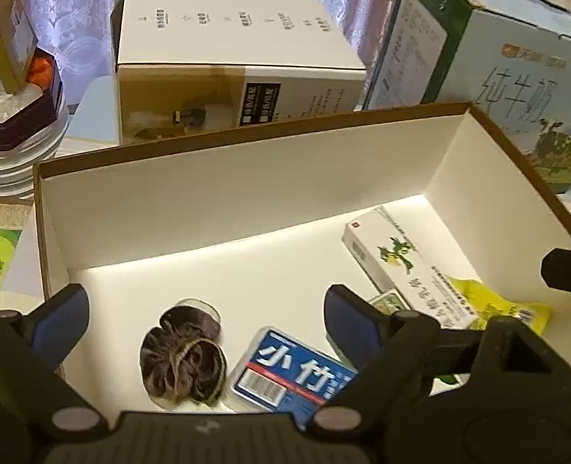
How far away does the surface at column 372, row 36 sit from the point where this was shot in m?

roughly 1.288 m

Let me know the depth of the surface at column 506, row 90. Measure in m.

roughly 0.349 m

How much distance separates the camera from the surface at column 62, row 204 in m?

roughly 0.249 m

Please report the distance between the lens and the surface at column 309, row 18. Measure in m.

roughly 0.350 m

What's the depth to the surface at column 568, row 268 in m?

roughly 0.193 m

